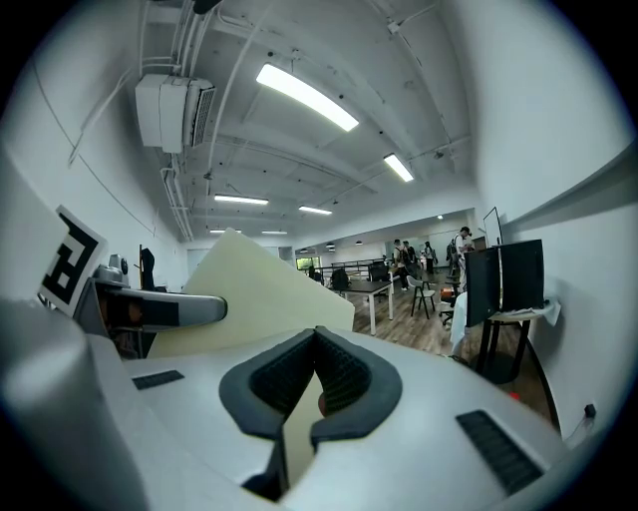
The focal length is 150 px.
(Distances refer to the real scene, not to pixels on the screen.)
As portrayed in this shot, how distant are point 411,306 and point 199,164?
18.525 feet

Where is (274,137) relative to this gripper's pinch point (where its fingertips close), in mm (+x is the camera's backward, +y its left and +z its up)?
(-2031, 695, 1993)

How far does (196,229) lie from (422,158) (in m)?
7.218

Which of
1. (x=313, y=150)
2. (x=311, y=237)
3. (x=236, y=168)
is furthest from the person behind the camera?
(x=311, y=237)

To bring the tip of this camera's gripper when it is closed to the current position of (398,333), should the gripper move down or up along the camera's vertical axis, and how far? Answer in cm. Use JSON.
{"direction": "down", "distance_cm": 122.3}

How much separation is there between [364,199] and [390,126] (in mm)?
3068

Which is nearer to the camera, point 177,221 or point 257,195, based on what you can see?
point 177,221

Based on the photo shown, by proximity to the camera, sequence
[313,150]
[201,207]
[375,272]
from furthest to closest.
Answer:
[201,207] → [375,272] → [313,150]

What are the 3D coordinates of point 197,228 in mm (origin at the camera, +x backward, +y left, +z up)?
(-4744, 4413, 895)

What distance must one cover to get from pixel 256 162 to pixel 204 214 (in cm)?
323.1

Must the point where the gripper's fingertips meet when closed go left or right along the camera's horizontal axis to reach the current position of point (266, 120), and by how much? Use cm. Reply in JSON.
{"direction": "left", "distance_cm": 73.7}

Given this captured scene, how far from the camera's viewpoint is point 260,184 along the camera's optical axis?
3.833 meters

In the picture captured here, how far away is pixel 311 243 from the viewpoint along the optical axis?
617.3cm

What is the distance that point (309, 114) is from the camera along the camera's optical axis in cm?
179.2

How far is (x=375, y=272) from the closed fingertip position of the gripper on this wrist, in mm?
3951

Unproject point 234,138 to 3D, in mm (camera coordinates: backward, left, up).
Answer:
(-1977, 1358, 1899)

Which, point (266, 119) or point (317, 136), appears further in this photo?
point (317, 136)

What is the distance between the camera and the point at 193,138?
123.1cm

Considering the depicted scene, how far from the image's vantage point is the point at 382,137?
227.1 cm

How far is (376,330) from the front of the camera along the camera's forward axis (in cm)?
226.5

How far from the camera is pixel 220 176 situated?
10.223 feet

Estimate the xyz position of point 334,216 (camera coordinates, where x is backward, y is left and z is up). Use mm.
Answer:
(-5756, -711, 1405)

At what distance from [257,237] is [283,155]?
11.693 ft

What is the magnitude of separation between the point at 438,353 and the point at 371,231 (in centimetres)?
398.5

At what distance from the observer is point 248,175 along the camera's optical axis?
10.967ft

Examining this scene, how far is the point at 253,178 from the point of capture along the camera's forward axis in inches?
137.35
